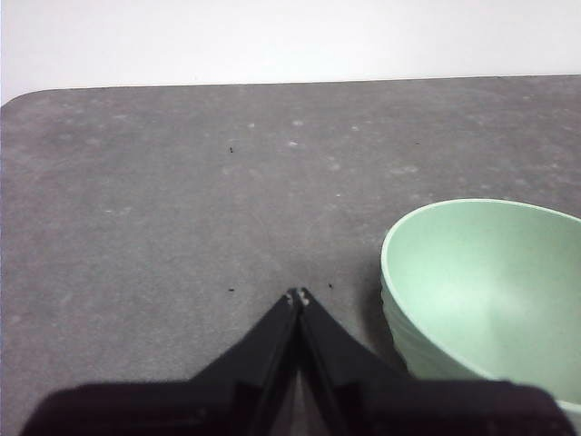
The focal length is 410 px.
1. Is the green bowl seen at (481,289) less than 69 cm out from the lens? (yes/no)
yes
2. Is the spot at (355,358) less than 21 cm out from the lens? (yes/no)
yes
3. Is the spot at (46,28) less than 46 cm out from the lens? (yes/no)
no
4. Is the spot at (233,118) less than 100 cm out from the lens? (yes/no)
yes
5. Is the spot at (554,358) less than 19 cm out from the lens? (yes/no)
no
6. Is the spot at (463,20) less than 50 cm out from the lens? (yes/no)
no
